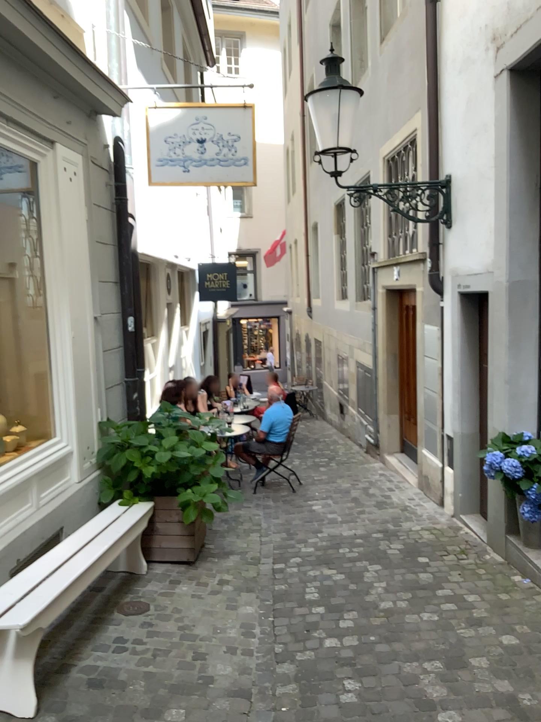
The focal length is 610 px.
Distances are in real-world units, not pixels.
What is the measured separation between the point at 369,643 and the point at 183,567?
164 cm

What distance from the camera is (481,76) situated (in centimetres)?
428

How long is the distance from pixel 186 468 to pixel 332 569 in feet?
4.32

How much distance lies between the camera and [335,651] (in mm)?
3129

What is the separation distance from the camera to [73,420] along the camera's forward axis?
4.17 meters

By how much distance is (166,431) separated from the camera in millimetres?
4566

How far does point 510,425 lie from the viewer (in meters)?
4.26

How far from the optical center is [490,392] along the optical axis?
438cm

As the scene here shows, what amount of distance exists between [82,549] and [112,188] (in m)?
2.97

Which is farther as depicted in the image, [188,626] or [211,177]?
[211,177]

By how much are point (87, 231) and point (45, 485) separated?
1806 millimetres

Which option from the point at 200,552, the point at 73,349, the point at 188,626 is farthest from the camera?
the point at 200,552

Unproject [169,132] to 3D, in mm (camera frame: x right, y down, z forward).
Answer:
(-784, -1728, 4625)

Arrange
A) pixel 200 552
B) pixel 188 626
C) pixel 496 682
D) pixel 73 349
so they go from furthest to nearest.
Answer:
pixel 200 552, pixel 73 349, pixel 188 626, pixel 496 682

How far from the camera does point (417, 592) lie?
377cm

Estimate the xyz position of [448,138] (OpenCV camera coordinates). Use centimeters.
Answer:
(145, -181, 498)

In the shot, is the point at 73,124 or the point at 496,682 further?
the point at 73,124

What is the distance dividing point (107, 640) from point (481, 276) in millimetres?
3450

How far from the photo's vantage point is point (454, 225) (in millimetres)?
4898

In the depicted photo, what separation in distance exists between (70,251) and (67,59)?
1166mm

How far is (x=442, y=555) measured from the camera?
14.4ft

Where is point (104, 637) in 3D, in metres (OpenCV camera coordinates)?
(-0.90, 1.50, 3.27)
